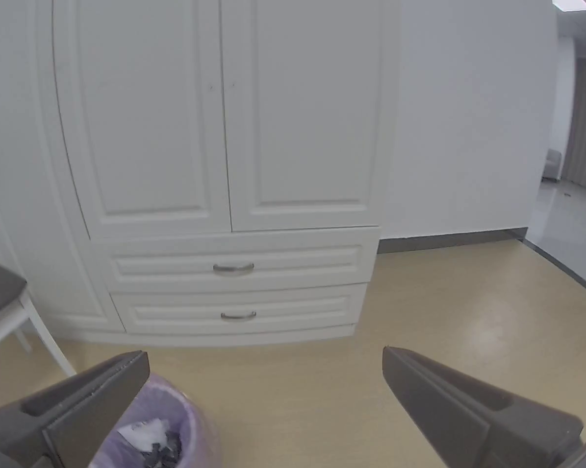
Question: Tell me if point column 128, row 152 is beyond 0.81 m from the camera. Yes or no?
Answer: no

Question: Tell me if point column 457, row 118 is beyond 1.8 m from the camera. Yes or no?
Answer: no

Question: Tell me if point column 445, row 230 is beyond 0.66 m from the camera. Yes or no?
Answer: yes

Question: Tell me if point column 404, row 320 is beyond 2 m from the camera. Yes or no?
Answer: no

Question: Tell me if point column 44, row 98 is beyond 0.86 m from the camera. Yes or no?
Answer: no

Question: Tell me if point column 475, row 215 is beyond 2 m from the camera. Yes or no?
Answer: no

